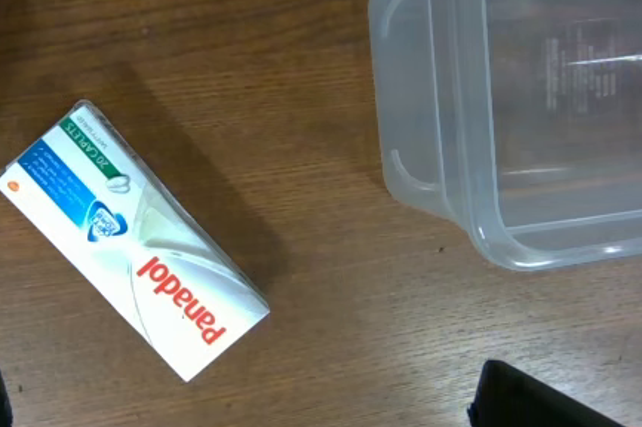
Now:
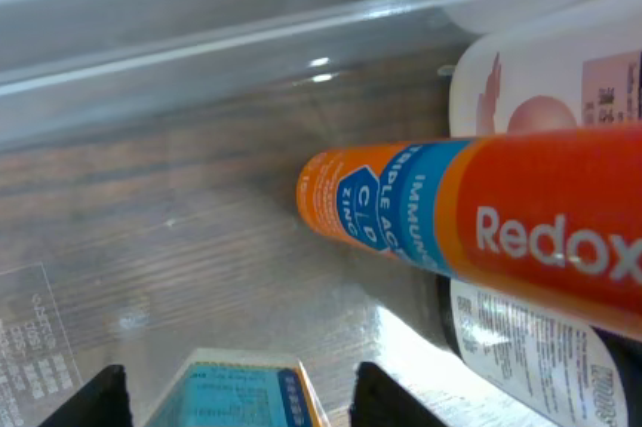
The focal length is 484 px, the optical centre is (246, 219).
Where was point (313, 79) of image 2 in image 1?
out of view
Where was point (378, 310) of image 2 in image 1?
out of view
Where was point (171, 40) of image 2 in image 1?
out of view
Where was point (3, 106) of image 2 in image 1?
out of view
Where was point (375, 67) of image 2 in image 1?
out of view
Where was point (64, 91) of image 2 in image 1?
out of view
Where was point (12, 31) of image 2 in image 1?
out of view
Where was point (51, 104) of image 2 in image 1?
out of view
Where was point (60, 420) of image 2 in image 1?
on the gripper
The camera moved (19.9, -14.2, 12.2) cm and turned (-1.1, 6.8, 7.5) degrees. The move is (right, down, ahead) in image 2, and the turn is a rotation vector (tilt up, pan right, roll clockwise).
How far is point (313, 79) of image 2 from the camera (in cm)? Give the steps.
Match in image 1: out of view, so can't triangulate
Depth ≈ 15.2 cm
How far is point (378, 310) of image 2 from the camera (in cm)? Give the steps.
Match in image 1: out of view, so can't triangulate
Depth ≈ 16.7 cm
